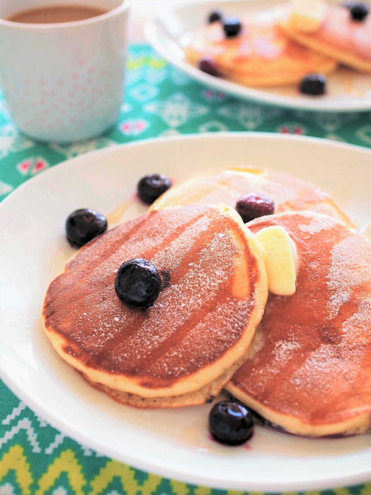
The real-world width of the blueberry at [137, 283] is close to 1.6 cm.
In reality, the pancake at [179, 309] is 7.5 cm wide.
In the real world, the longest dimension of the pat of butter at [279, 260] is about 2.4 cm.
